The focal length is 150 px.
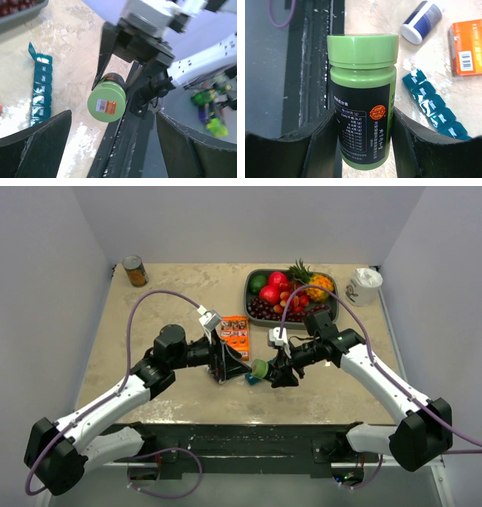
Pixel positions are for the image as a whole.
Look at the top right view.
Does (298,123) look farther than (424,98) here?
Yes

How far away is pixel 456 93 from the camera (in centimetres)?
27.5

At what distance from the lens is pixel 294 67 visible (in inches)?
14.00

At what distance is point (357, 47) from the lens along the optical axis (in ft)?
0.261

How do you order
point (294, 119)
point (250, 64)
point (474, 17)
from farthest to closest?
point (250, 64) → point (294, 119) → point (474, 17)

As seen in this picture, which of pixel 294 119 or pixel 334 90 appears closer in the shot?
pixel 334 90

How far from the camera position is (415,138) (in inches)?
2.85

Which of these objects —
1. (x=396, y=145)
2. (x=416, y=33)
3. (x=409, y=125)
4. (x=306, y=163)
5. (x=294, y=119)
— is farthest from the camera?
(x=294, y=119)

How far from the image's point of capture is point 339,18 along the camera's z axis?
0.355 m

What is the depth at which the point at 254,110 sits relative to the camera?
0.366m

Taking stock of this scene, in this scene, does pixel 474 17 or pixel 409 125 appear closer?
pixel 409 125

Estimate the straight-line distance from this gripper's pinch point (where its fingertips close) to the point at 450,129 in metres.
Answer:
0.184

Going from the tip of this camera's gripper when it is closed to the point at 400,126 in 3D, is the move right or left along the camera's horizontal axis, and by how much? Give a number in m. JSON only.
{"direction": "right", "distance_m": 0.025}

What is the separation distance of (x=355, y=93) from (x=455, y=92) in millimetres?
255

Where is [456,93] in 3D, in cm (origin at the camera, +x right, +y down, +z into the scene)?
(17.2, 0.4, 27.5)

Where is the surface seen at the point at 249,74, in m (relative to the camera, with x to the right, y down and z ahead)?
(-0.311, -0.043, 0.383)

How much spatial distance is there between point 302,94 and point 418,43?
28.0 centimetres

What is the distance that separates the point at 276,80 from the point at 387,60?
1.198 feet

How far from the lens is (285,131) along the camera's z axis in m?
0.340

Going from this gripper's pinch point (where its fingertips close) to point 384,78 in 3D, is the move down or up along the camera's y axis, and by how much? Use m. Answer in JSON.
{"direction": "up", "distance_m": 0.026}

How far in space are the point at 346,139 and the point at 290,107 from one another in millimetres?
283

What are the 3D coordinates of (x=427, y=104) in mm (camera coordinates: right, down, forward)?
(110, 24, 263)

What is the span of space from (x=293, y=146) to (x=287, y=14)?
0.436 metres

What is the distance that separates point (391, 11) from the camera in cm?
32.4

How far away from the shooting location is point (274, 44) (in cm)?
37.8

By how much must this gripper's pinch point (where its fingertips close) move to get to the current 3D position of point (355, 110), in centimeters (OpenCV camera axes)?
(-0.6, -0.5, -5.1)

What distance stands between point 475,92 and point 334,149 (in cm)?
27.7
